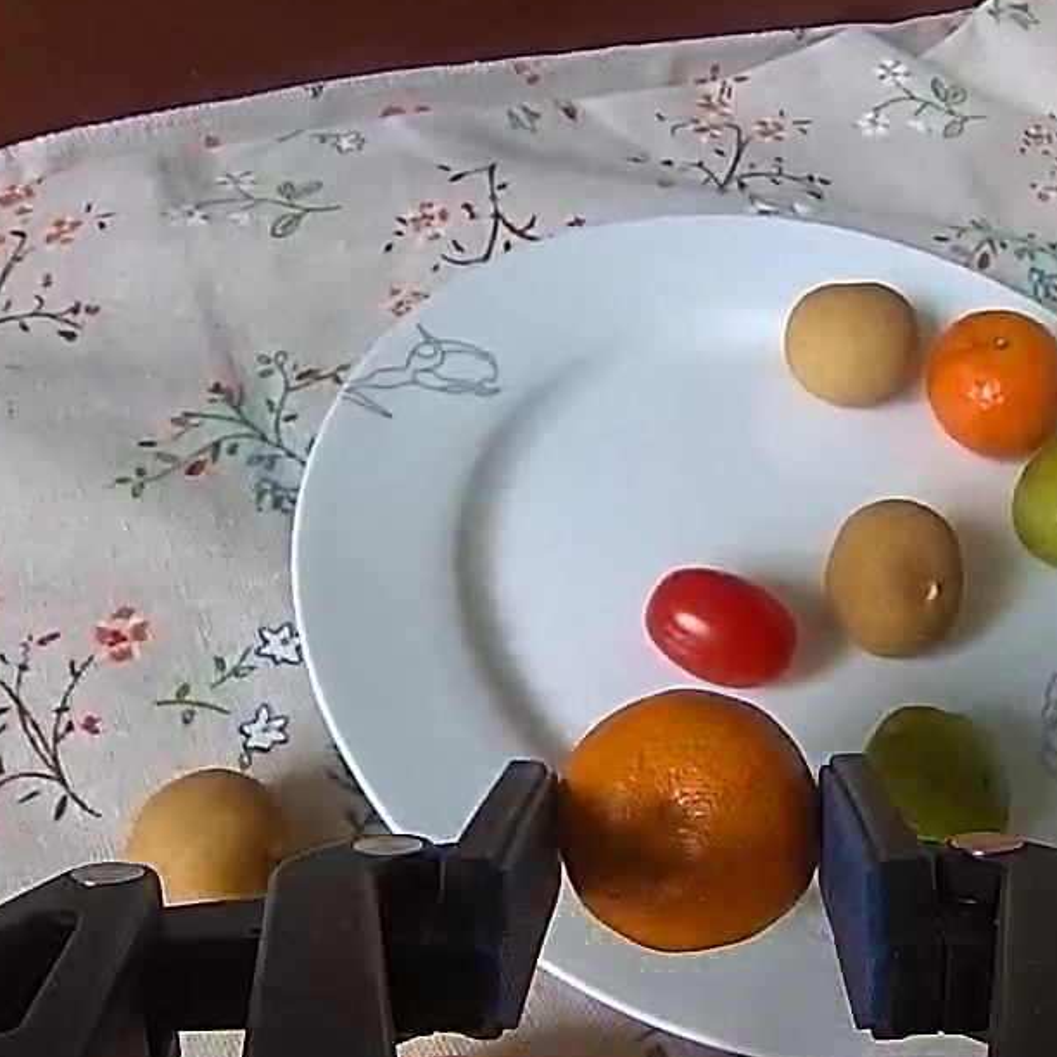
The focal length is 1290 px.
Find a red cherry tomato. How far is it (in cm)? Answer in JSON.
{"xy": [719, 622], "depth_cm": 22.4}
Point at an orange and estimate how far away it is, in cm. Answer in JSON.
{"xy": [689, 817], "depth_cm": 13.9}
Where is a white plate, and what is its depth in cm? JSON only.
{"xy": [456, 567], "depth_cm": 23.5}
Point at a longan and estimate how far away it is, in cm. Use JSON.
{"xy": [206, 835], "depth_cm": 17.3}
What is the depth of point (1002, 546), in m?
0.269
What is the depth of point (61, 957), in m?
0.078
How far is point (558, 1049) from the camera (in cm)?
18.4
